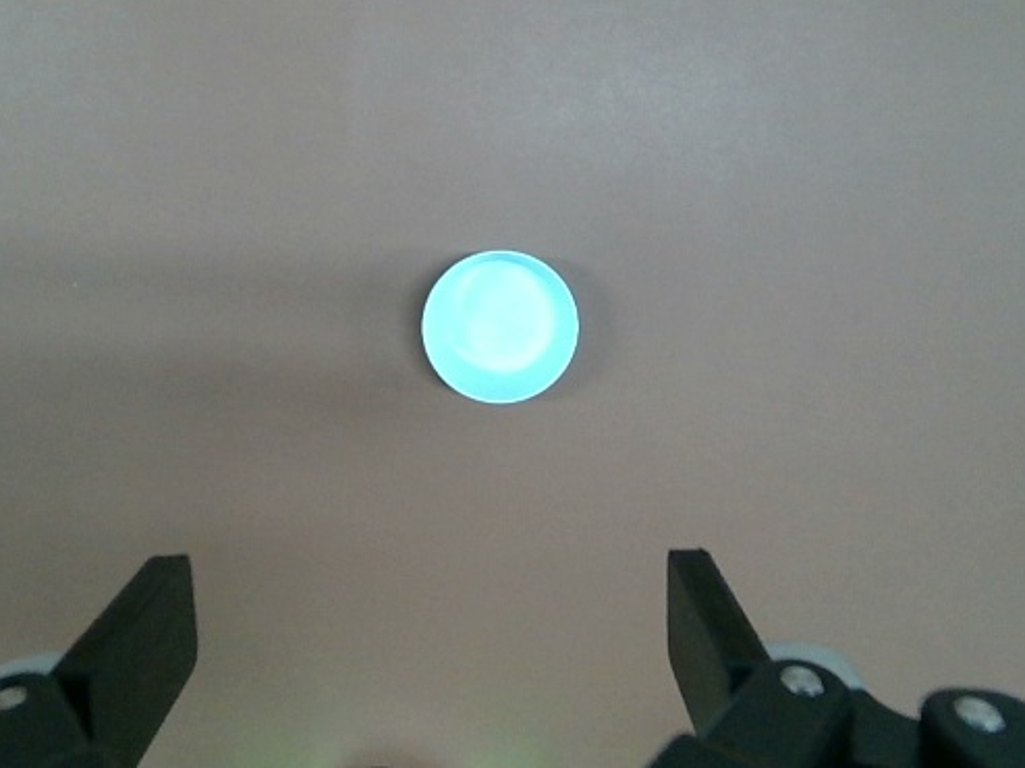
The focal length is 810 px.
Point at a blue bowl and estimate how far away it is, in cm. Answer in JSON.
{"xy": [501, 326], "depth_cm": 65.1}
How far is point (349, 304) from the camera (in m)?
0.66
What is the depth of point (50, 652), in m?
0.70
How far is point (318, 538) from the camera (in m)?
0.69
